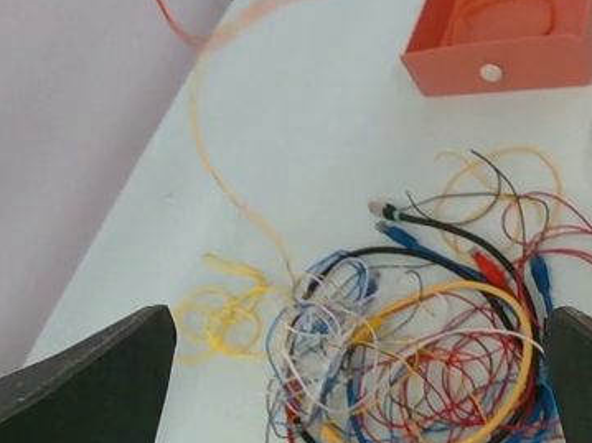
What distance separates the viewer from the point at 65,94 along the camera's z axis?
915mm

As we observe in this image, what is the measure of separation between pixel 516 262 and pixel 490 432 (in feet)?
0.52

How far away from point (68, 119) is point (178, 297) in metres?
0.33

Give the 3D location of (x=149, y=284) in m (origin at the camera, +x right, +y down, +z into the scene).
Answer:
(-0.176, 0.077, 0.800)

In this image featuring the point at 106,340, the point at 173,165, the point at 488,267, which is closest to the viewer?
the point at 106,340

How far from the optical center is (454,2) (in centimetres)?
74.7

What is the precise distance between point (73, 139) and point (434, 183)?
536 mm

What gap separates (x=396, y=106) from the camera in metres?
0.73

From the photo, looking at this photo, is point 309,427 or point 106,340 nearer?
point 106,340

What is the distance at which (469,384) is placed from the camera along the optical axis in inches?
19.92

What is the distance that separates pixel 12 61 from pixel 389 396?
2.113 ft

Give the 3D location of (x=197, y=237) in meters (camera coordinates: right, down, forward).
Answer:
(-0.118, 0.021, 0.796)

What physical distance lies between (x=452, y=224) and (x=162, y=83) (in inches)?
23.62

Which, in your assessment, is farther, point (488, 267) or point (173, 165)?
point (173, 165)

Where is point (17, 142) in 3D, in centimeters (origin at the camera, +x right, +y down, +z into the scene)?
(-35.8, -10.1, 87.5)

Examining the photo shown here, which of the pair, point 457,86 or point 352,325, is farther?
point 457,86

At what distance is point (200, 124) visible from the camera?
91.7cm

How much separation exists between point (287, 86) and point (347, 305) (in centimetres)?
35.6

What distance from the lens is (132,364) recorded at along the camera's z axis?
0.13 metres

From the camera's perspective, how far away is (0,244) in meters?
0.87

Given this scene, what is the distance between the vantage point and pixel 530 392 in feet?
1.49

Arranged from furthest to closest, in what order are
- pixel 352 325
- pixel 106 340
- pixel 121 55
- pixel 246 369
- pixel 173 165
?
1. pixel 121 55
2. pixel 173 165
3. pixel 246 369
4. pixel 352 325
5. pixel 106 340

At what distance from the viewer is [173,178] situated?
884 mm
